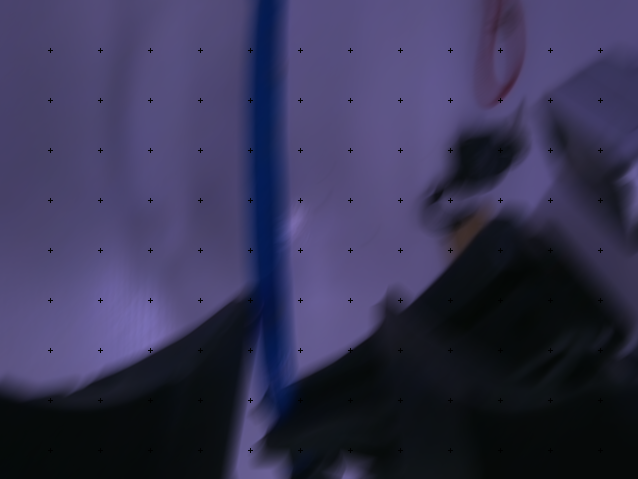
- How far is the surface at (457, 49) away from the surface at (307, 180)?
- approx. 212 mm
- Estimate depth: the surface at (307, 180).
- approx. 333 mm
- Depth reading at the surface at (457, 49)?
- approx. 405 mm
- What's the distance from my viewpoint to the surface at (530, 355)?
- approx. 120 mm
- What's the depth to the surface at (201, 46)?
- approx. 278 mm
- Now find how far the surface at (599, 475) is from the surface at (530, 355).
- approx. 93 mm
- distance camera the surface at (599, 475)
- approx. 35 mm
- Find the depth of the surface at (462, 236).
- approx. 418 mm
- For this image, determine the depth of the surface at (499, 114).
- approx. 451 mm
